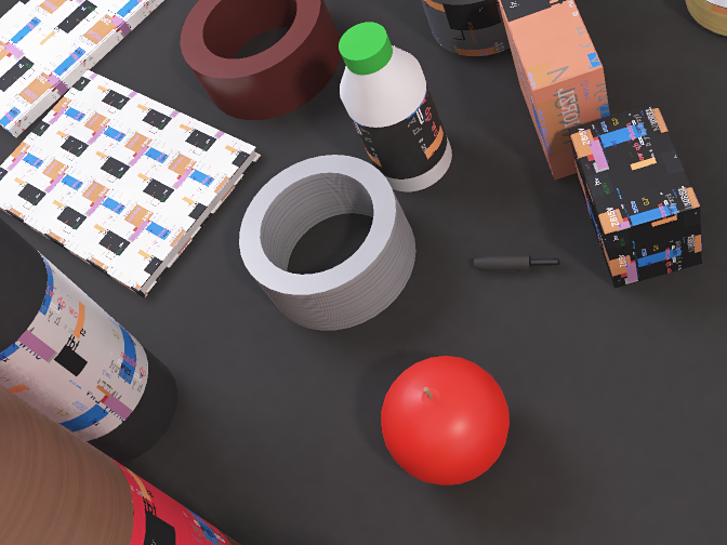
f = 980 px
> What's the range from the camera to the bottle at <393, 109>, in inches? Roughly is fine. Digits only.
23
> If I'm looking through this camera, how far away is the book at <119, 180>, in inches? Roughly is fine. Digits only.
29
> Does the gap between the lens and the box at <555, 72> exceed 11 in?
Yes.
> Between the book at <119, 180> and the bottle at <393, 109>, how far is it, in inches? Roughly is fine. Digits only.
10
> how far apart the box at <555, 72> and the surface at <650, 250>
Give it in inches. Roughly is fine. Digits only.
5
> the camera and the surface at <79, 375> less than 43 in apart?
Yes.
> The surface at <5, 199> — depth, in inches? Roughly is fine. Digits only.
30
